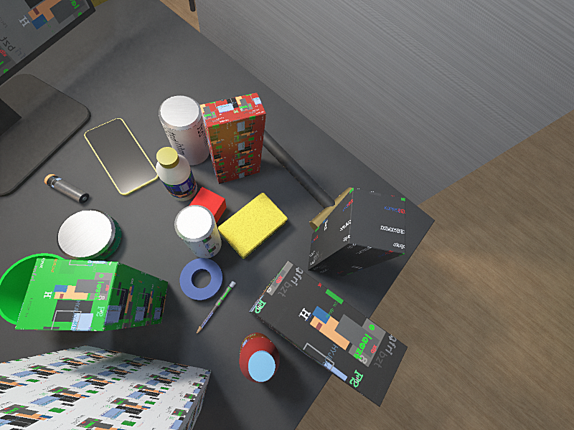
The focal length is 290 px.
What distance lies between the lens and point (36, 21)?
46.2 centimetres

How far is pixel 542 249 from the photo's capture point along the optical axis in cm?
141.7

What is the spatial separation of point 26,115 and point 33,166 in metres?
0.111

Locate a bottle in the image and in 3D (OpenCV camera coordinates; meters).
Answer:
[260,359], at (-0.030, 0.164, 0.324)

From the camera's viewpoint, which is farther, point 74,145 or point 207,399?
point 74,145

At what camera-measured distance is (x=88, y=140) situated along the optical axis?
1.755 feet

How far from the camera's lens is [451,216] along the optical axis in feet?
4.604

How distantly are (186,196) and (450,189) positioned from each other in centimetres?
137.7

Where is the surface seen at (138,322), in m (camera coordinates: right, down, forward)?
(-0.187, 0.136, 0.361)

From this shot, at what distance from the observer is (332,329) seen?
29.4 centimetres

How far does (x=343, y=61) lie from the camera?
0.673 m

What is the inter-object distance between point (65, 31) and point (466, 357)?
5.314 feet

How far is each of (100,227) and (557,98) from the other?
76.3 cm

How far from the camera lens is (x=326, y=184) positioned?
58.5cm

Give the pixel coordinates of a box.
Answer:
(90, 297)

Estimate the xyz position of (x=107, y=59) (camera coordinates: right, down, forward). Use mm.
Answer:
(-379, -331, 607)

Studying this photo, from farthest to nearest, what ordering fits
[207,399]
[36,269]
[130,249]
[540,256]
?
[540,256], [130,249], [207,399], [36,269]

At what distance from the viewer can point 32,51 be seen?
0.480 m

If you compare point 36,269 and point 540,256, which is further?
point 540,256
